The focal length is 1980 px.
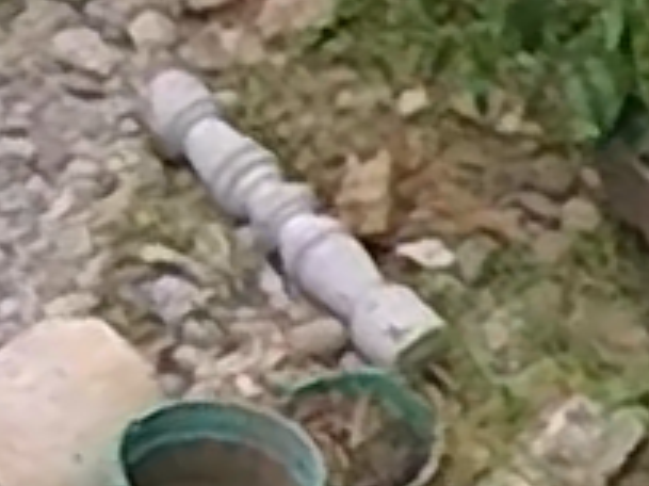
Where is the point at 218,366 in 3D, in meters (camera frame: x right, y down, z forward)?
(-0.103, 0.119, 1.930)

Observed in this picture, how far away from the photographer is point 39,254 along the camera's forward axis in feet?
6.390

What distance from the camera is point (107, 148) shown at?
6.810 ft

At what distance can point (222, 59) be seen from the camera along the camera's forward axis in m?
2.203

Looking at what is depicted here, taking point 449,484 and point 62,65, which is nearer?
point 449,484

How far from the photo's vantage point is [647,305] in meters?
2.058

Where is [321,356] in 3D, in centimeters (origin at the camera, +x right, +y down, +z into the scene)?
(-0.3, 10.9, 192.4)

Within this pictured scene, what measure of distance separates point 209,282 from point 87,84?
12.45 inches

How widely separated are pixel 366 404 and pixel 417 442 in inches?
2.53

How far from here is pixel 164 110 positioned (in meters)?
2.075

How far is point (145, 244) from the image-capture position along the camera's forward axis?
1995 millimetres

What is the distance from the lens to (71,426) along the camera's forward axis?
1574 millimetres

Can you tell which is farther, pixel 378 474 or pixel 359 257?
pixel 359 257

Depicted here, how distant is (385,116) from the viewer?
7.212ft

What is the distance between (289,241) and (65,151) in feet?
0.842

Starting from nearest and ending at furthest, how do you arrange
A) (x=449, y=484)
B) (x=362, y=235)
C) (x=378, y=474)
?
(x=378, y=474), (x=449, y=484), (x=362, y=235)

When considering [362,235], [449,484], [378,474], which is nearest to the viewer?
[378,474]

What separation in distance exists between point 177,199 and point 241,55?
24.6 centimetres

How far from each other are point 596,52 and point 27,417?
2.550ft

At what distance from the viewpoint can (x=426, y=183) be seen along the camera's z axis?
219.8cm

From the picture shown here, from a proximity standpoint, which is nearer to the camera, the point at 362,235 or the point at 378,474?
the point at 378,474

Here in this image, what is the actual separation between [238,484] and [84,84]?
703mm

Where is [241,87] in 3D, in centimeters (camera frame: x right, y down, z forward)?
(-9.4, -17.5, 223.4)
